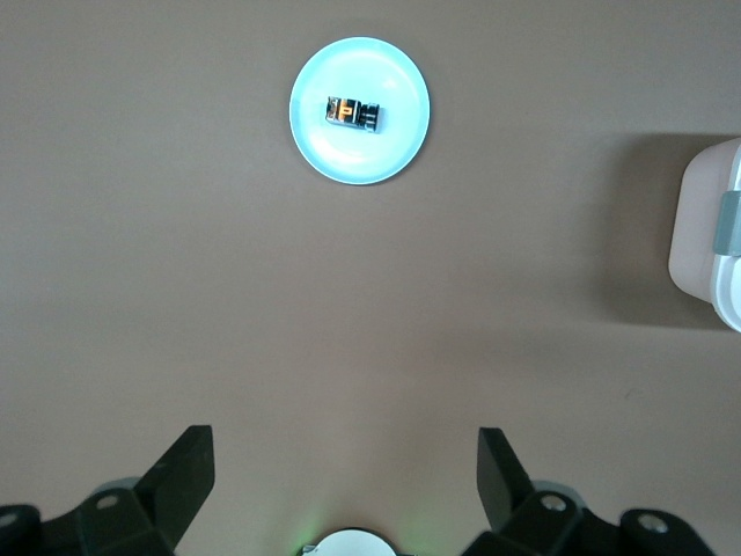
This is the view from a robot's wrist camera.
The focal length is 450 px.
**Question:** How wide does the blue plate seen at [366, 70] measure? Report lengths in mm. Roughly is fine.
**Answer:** I'd say 183 millimetres.

